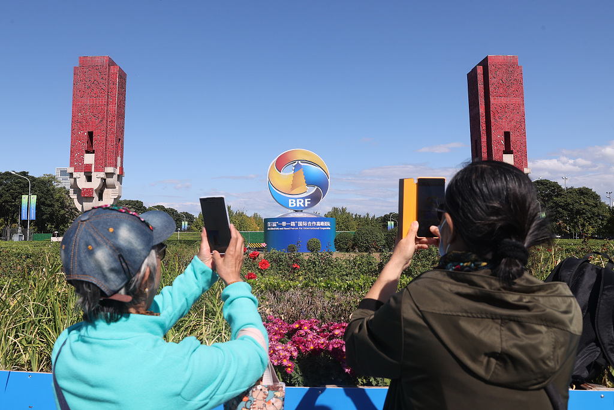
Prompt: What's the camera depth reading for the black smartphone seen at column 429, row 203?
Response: That's 1.310 m.

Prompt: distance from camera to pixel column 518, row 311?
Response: About 0.922 m from the camera.

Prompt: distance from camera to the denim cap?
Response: Estimated at 0.986 m.

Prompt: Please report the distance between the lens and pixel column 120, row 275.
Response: About 0.991 m.

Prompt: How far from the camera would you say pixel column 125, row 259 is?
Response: It's roughly 0.996 m from the lens.

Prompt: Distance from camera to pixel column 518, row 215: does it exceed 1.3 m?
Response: nope

